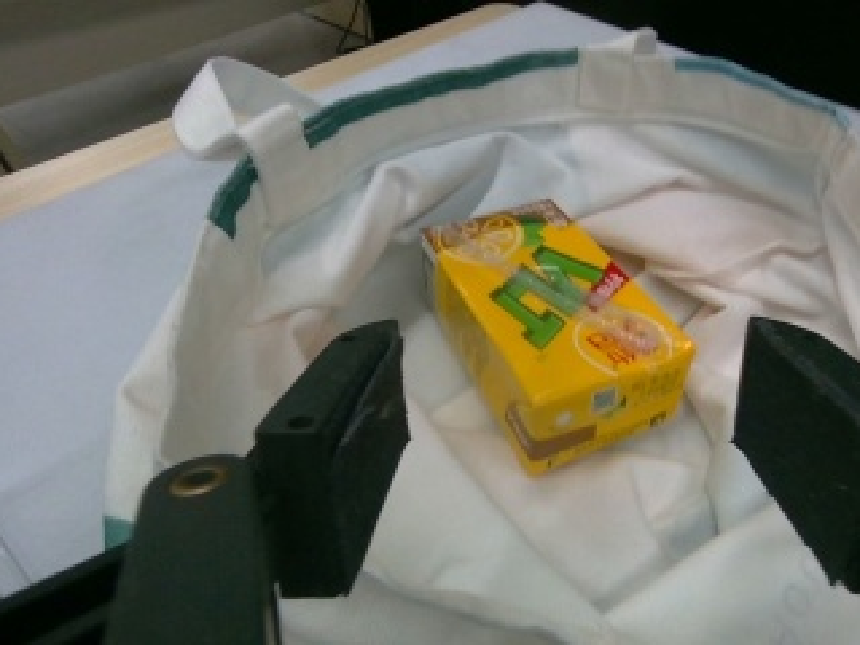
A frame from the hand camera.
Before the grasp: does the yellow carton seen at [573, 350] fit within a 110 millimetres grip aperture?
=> Yes.
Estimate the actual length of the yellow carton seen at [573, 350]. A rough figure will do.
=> 108 millimetres.
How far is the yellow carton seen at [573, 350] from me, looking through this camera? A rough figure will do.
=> 197 millimetres.
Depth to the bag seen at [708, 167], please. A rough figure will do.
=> 291 millimetres.
